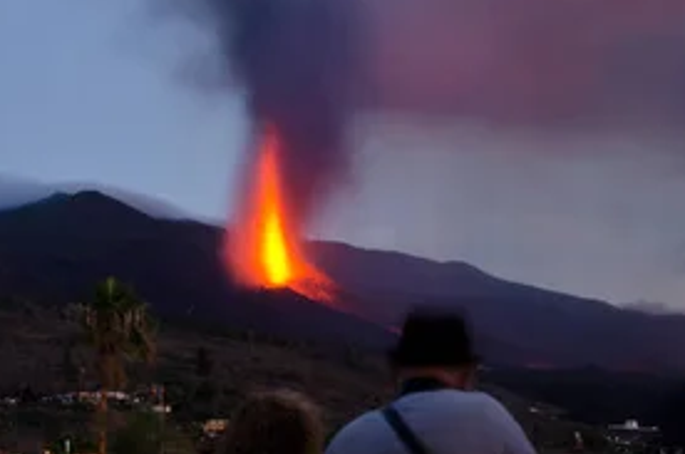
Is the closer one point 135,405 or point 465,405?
point 465,405

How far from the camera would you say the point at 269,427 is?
183 inches

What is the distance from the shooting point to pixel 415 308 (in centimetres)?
467

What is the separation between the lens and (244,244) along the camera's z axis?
5289 cm

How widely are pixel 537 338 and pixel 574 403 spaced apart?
10978 mm

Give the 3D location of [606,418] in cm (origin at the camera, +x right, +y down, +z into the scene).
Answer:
(103, 74, 594)

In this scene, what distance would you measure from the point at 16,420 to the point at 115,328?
6640 millimetres

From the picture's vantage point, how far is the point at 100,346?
208ft

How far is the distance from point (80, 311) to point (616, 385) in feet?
193

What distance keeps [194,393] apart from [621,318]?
178 ft

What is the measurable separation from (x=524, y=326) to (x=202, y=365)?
54802mm

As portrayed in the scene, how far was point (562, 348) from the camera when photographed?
665 inches

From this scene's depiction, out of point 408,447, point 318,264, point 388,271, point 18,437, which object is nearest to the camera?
point 408,447

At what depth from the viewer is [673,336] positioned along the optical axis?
626cm

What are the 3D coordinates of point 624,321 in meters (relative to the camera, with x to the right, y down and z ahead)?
(1.97, 0.66, 10.66)

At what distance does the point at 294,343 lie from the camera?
6285 cm

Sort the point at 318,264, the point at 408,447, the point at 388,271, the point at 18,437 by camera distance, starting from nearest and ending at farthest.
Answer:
the point at 408,447
the point at 388,271
the point at 318,264
the point at 18,437

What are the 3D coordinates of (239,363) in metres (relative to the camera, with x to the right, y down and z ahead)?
(-4.75, 6.32, 71.15)

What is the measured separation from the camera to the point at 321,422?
477 cm

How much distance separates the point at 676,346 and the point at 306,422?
1.86m

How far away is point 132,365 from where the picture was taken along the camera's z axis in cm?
6956

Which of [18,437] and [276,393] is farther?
[18,437]
